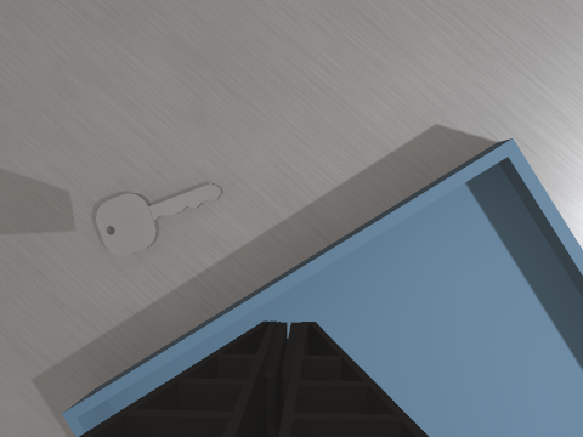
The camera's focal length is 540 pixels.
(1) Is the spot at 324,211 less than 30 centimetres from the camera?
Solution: yes
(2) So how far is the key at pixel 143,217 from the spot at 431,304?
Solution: 12.9 centimetres
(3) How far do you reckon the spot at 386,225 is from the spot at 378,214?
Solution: 2.6 centimetres
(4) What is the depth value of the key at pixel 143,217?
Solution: 23.8 centimetres
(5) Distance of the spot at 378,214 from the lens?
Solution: 22.4 centimetres
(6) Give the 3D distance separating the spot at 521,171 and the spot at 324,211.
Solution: 8.0 centimetres
